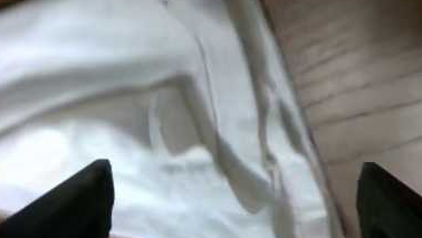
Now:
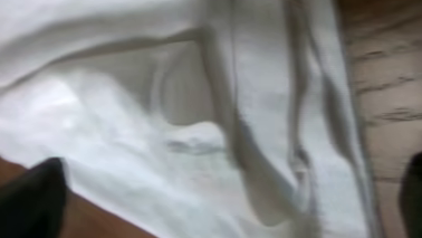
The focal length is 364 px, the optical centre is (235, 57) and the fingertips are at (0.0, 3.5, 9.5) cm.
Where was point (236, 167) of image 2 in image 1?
[223, 175]
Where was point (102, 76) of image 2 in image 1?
[99, 124]
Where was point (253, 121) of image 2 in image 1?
[231, 139]
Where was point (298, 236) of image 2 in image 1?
[276, 216]
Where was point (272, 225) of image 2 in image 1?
[256, 212]
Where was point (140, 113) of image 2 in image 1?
[138, 148]
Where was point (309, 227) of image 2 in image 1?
[283, 208]
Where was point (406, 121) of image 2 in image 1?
[338, 123]
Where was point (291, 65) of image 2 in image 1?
[255, 97]
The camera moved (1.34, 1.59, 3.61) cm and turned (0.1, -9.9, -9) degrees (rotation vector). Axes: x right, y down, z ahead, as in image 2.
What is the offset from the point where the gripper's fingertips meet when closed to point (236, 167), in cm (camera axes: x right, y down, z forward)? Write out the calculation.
In image 1: (223, 175)
Lens distortion: small
With the camera's turn undone = (223, 175) rotated by (-0.1, 9.9, 9) degrees = (267, 178)
Disparity in x = 267 - 236 = 31 px
Pixels from centre = 267 - 235 = 32 px
Depth = (focal length * move right - pixels from centre * move ahead) / disparity = (364 * 1.34 - 32 * 3.61) / 31 = (487.76 - 115.52) / 31 = 372.24 / 31 = 12.0 cm
Right of the camera = (x - centre x) * depth / focal length = (236 - 235) * 12.0 / 364 = 0.0 cm
Down from the camera = (y - centre y) * depth / focal length = (167 - 57) * 12.0 / 364 = 3.6 cm
Offset = (right, down, depth) - fingertips = (0.0, 3.6, 12.0) - (0.0, 3.5, 9.5) = (0.0, 0.1, 2.5) cm
Is that point where the fingertips would close? no
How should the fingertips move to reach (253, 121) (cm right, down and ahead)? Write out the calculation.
In image 1: (231, 139)
Lens distortion: small
With the camera's turn undone = (231, 139) rotated by (-0.1, 9.9, 9) degrees = (281, 144)
Disparity in x = 281 - 253 = 28 px
Pixels from centre = 281 - 235 = 46 px
Depth = (focal length * move right - pixels from centre * move ahead) / disparity = (364 * 1.34 - 46 * 3.61) / 28 = (487.76 - 166.06) / 28 = 321.7 / 28 = 11.5 cm
Right of the camera = (x - centre x) * depth / focal length = (253 - 235) * 11.5 / 364 = 0.6 cm
Down from the camera = (y - centre y) * depth / focal length = (121 - 57) * 11.5 / 364 = 2.0 cm
Offset = (right, down, depth) - fingertips = (0.6, 2.0, 11.5) - (0.0, 3.5, 9.5) = (0.6, -1.5, 2.0) cm
Is that point where the fingertips would close? no
